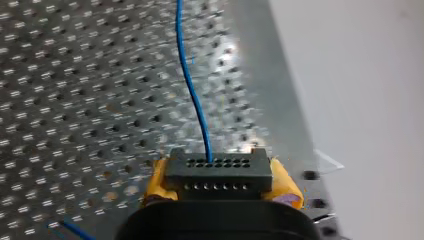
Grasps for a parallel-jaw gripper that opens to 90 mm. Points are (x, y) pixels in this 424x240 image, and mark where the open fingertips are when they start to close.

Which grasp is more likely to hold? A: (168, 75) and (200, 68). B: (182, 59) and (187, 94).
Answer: A

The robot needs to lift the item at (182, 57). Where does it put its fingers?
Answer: [[170, 75], [198, 72]]

